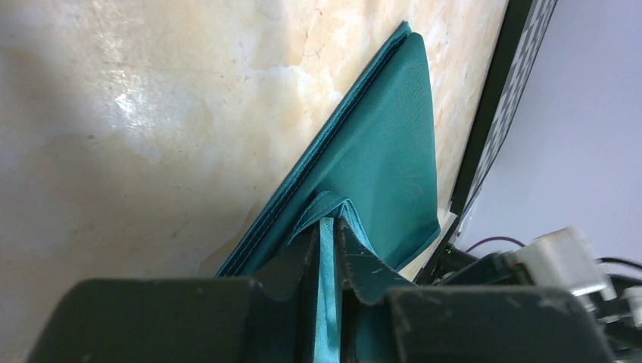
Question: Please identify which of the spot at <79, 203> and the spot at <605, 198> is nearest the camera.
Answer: the spot at <79, 203>

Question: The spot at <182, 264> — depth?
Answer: approx. 98 millimeters

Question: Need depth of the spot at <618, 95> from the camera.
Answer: approx. 562 millimeters

